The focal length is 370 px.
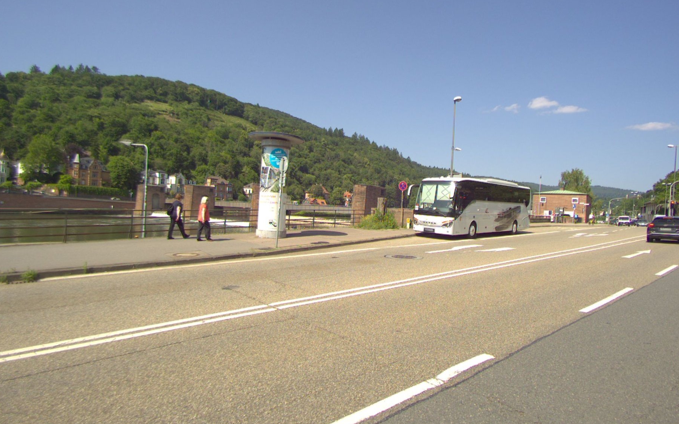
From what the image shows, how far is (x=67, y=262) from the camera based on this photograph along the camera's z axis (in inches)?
347

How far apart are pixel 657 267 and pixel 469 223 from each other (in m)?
11.4

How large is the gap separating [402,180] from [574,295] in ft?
61.1

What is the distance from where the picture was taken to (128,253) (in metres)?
10.6

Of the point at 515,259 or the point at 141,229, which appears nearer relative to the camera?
the point at 515,259

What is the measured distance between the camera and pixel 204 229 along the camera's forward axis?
1368cm

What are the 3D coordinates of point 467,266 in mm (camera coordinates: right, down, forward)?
(3530, 1440, 10201)

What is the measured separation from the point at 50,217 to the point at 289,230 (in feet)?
30.8

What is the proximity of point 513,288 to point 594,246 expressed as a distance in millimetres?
12464

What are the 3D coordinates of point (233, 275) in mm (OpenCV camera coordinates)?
(-2433, 1408, 8496)

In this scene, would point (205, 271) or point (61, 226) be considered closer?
point (205, 271)

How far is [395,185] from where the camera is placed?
82.3 ft

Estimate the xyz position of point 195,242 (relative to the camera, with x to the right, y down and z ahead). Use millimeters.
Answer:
(-4976, 1020, 12783)

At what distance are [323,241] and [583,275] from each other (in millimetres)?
8946

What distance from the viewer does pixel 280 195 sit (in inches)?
626

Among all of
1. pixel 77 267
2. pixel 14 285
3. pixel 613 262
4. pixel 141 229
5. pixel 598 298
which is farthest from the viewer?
pixel 141 229

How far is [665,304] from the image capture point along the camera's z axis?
6.29 m

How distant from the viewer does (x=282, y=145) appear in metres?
15.8

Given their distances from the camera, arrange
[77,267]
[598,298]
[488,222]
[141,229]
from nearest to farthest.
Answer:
[598,298] < [77,267] < [141,229] < [488,222]

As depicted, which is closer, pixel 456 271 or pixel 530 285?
pixel 530 285

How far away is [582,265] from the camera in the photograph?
10.8 m

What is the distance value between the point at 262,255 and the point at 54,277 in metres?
5.33

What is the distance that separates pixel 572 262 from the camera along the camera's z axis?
441 inches
